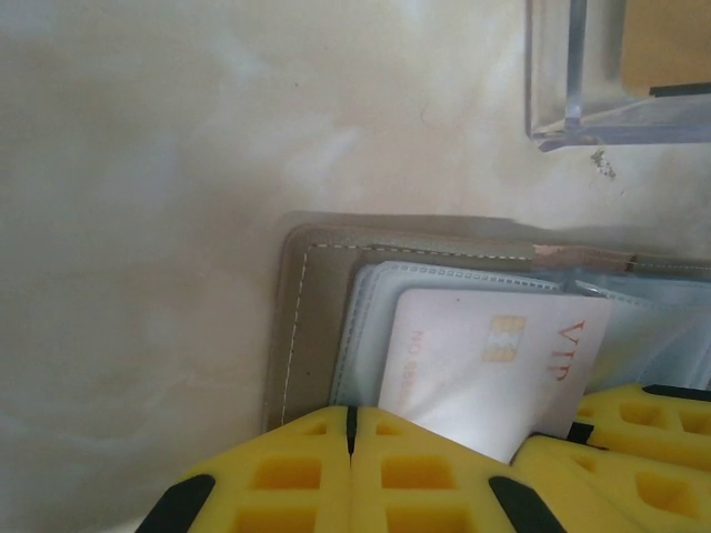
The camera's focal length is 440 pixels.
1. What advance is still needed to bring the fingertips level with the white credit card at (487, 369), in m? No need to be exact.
That'd be 0.01 m.
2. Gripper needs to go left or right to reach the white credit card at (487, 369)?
right
